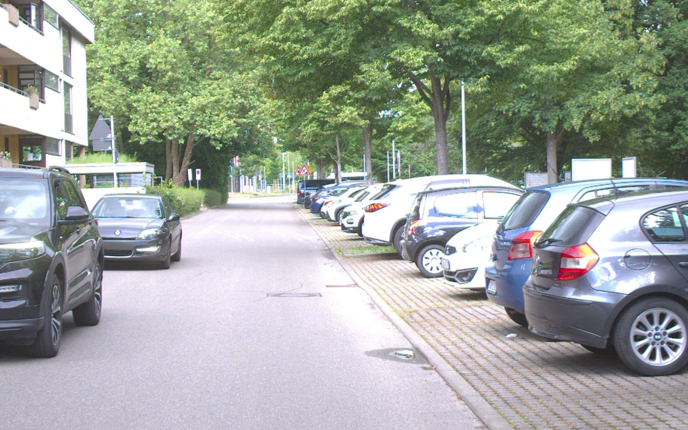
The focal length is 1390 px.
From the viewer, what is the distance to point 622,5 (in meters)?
57.7

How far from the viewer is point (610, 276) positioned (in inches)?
416

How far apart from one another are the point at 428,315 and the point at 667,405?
7.41 meters

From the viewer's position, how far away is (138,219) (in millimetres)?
26849

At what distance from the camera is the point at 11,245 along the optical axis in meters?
12.2

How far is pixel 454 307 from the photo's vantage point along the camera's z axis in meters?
17.7

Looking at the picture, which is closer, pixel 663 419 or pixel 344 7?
pixel 663 419

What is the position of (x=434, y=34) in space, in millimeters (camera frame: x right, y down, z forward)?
(1850, -3642, 28227)

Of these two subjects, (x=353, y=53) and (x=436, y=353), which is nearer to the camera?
(x=436, y=353)

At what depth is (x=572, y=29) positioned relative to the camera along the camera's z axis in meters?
29.9

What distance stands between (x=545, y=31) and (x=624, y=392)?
22859mm

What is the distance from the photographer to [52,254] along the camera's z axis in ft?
40.8

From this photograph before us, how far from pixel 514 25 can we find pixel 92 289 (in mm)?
17884

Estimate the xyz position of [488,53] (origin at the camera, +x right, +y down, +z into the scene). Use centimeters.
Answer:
(308, -343, 2964)

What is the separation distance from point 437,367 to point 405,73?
22681mm

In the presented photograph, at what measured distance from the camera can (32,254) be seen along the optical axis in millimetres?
12361

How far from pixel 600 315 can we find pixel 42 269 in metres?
4.93

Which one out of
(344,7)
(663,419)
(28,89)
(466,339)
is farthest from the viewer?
(28,89)

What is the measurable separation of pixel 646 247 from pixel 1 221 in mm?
6091

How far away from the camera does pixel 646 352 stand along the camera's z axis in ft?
34.5

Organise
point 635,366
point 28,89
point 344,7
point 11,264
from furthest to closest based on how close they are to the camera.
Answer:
point 28,89 > point 344,7 > point 11,264 > point 635,366

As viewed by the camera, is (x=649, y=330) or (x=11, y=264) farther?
(x=11, y=264)

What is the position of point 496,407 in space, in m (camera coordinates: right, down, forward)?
(1.06, 1.33, 9.70)
